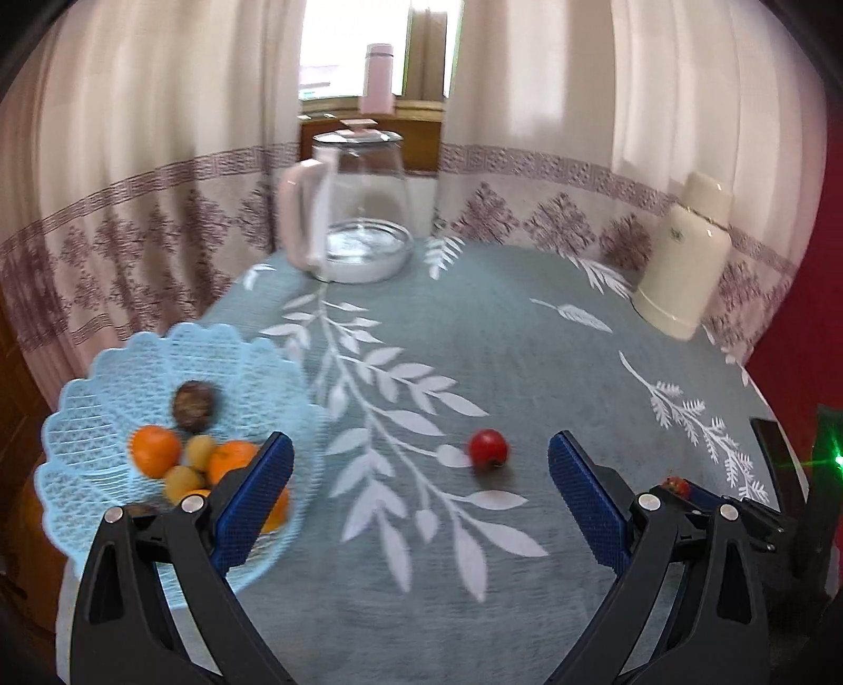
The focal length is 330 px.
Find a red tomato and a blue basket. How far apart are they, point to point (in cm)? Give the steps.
Red tomato: at (487, 446), depth: about 20.5 cm
Blue basket: at (250, 367), depth: about 22.4 cm
Offset in the image plane: about 18.1 cm
Depth offset = 22.4 - 20.5 = 1.9 cm
Total distance = sqrt(offset in the image plane^2 + depth offset^2) = sqrt(18.1^2 + 1.9^2) = 18.2 cm
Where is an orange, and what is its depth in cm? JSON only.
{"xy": [235, 452], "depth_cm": 16.6}
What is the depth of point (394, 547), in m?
0.17
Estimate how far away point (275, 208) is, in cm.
56.1
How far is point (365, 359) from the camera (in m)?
0.29
